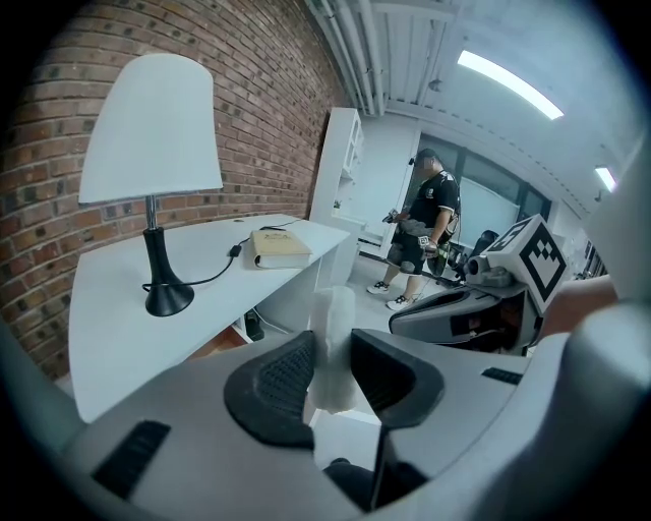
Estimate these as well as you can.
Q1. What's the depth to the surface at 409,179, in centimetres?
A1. 229.5 cm

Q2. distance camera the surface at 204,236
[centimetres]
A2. 49.8 cm

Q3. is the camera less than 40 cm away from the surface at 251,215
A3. no

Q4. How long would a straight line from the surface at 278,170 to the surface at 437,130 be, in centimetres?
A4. 296.9 cm

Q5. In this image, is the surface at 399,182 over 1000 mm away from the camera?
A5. yes

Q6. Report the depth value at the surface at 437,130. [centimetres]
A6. 191.2 cm

